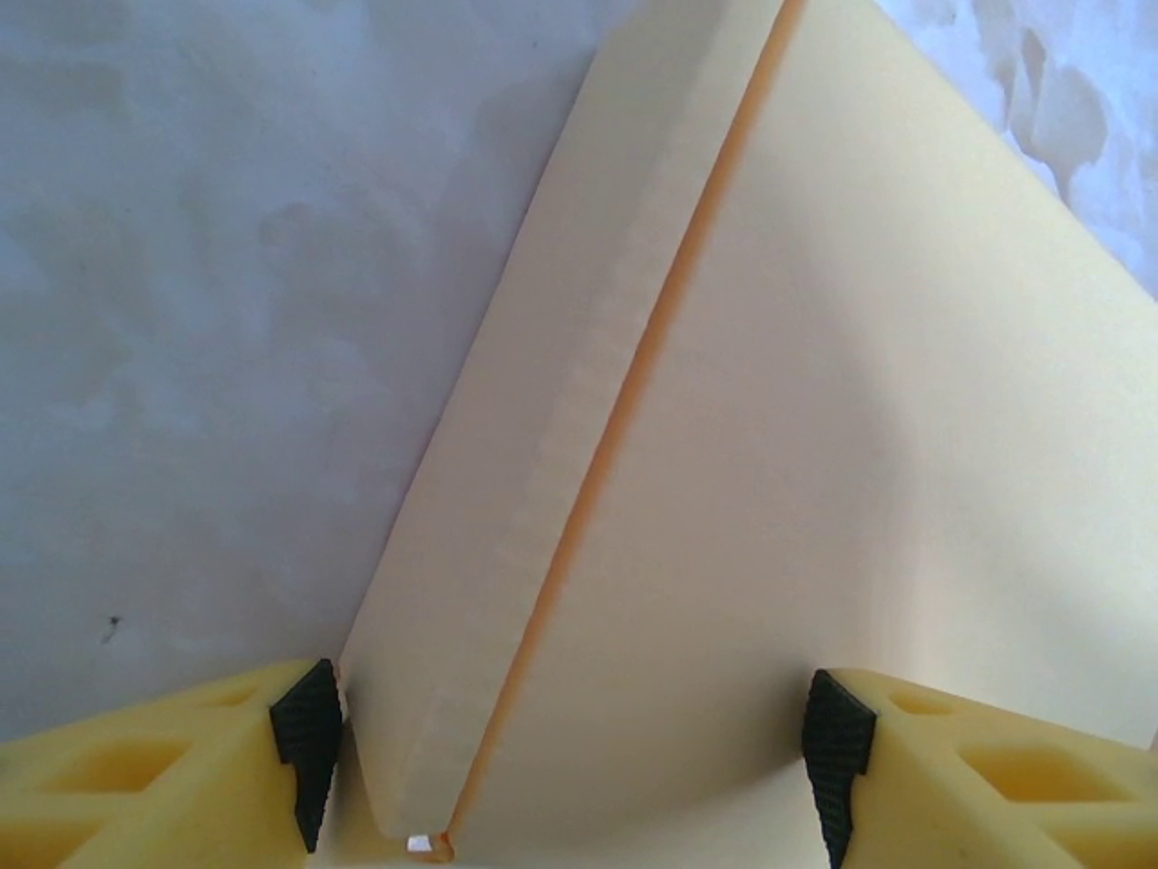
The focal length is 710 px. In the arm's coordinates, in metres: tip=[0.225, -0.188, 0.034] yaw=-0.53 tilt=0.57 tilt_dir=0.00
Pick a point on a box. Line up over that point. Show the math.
Box: at (760, 455)
Spot straight below the gripper: (573, 700)
Error right in the image ≈ 0.021 m
Error up in the image ≈ 0.033 m
Image right, in the arm's axes = (cos(yaw), sin(yaw)) = (cos(-0.53), sin(-0.53)) = (0.863, -0.506)
Image up, in the arm's axes = (-sin(yaw), cos(yaw)) = (0.506, 0.863)
Move = error right · image right + error up · image up = 0.021 · (0.863, -0.506) + 0.033 · (0.506, 0.863) = (0.035, 0.018) m
Target = tip + move = (0.225, -0.188) + (0.035, 0.018) = (0.260, -0.170) m
Length of the move = √(0.035² + 0.018²) = 0.039 m
Lined up before moving (within 0.02 m)? 0.039 ≥ 0.02, so no
